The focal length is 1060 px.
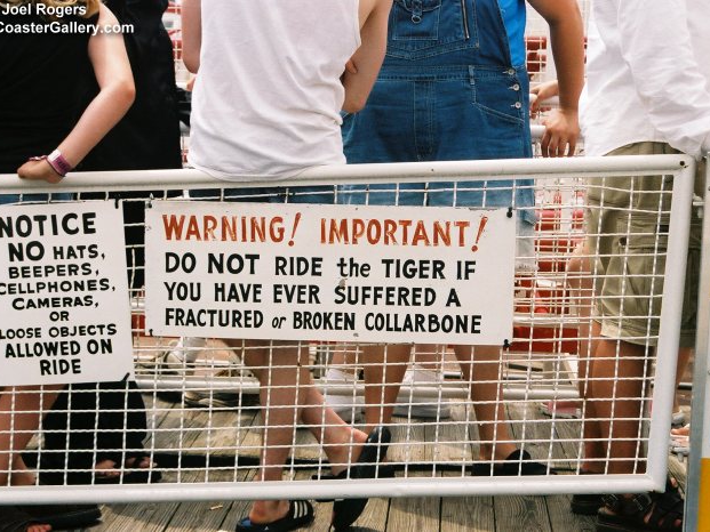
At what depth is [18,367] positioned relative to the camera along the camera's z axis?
2686mm

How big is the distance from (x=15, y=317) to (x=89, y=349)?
20cm

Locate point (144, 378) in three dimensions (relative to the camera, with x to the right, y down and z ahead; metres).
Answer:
(-0.79, 0.42, 3.95)

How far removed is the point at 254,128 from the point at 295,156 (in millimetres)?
124

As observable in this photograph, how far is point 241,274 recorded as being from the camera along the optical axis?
258 cm

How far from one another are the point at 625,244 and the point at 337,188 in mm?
745

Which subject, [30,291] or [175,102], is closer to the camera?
[30,291]

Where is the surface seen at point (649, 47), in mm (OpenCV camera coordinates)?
(737, -547, 2655)

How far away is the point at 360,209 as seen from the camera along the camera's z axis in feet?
8.30

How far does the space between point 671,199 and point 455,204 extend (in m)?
0.53

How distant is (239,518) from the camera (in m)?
3.12

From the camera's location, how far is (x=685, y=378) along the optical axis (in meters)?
4.61

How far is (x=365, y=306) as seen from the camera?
2.58 m

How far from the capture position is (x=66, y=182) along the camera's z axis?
2586 mm

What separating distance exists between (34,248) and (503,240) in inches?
45.4

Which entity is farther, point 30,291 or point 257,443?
point 257,443

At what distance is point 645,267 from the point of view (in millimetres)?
2743

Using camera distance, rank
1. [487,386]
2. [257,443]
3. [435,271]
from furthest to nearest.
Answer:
[257,443]
[487,386]
[435,271]

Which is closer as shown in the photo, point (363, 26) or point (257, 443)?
point (363, 26)

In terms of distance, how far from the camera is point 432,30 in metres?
2.99

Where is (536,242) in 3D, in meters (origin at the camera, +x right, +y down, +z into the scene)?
(0.57, -0.07, 3.31)

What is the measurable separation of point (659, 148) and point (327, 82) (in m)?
0.91

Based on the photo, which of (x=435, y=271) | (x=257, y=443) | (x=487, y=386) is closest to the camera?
(x=435, y=271)
